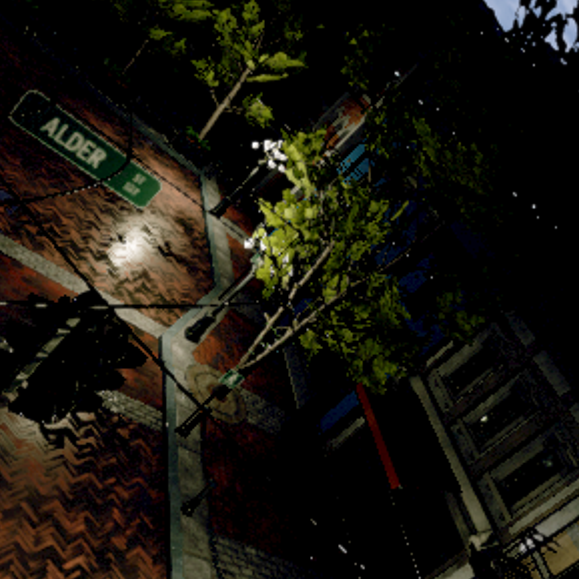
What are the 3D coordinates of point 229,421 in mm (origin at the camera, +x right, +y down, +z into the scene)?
(-1337, 3170, 15119)

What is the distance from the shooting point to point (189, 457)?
1314 centimetres

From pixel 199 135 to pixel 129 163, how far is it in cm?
1928

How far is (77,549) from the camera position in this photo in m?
9.90

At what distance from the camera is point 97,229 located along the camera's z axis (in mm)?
17731

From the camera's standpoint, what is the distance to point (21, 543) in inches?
369

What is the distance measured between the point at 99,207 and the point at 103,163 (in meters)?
10.8

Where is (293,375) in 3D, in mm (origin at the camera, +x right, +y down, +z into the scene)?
(206, 2679, 19312)

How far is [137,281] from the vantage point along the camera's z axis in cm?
1723

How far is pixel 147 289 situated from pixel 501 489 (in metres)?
10.2

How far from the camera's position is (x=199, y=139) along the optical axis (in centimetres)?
2677

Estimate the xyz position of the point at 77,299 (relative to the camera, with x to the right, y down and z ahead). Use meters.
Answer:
(-1.60, 0.11, 5.25)

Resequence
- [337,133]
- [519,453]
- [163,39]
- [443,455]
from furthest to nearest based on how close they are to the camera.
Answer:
[337,133] > [163,39] > [443,455] > [519,453]

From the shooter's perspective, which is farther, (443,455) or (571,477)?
(443,455)

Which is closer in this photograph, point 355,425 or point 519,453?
point 519,453

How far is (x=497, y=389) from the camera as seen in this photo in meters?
13.6

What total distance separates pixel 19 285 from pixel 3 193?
10.3ft

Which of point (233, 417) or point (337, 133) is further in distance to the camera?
point (337, 133)

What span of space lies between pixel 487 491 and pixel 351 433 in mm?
4502

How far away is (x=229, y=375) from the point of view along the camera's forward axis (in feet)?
41.9

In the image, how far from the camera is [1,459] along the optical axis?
10.2 m

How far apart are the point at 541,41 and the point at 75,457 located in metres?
12.0

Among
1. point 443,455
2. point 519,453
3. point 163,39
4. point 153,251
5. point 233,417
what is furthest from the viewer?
point 163,39
